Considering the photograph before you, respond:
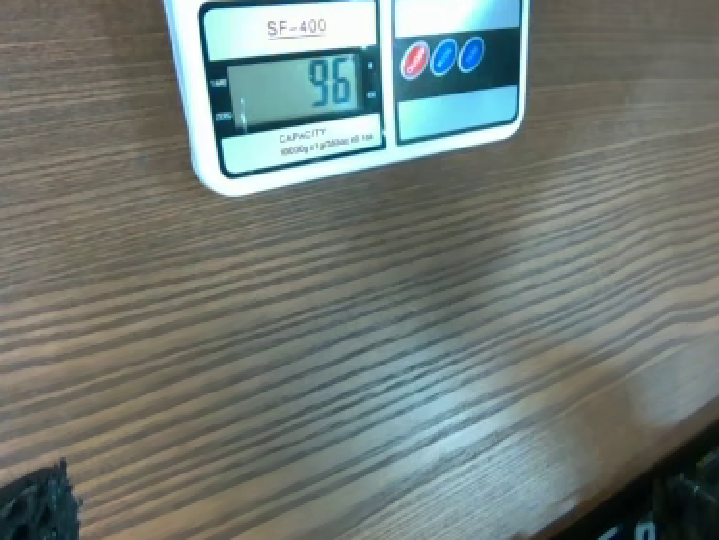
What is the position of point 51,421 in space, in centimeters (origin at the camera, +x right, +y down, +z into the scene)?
(-10.3, 5.1, 21.0)

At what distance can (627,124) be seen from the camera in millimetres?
341

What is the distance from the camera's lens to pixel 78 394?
0.214 metres

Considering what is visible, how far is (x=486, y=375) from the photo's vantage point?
317 mm

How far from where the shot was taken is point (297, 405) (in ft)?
0.855

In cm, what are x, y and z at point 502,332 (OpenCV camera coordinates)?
(7.3, 3.2, 31.8)

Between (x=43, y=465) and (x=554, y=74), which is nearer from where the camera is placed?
(x=43, y=465)

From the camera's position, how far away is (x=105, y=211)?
20.8cm

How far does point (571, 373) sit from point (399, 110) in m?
0.195

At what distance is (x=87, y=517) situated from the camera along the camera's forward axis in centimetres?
22.2

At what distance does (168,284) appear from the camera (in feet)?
0.733

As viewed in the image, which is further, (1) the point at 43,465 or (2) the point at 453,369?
(2) the point at 453,369

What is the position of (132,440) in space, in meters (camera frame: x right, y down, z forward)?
(-0.082, 0.061, 0.226)

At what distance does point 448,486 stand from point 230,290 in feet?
0.529

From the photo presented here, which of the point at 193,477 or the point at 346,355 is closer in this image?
the point at 193,477

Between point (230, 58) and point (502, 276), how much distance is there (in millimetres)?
172

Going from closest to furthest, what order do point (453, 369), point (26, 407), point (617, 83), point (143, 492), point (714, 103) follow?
point (26, 407) → point (143, 492) → point (453, 369) → point (617, 83) → point (714, 103)

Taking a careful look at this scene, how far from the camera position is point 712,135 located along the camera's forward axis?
388 millimetres

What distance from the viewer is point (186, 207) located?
22.2 centimetres

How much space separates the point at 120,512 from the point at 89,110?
14.1cm

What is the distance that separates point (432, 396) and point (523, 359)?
0.201 feet

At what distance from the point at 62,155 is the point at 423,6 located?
13.7cm

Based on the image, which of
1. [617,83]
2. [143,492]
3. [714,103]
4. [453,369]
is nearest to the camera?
[143,492]
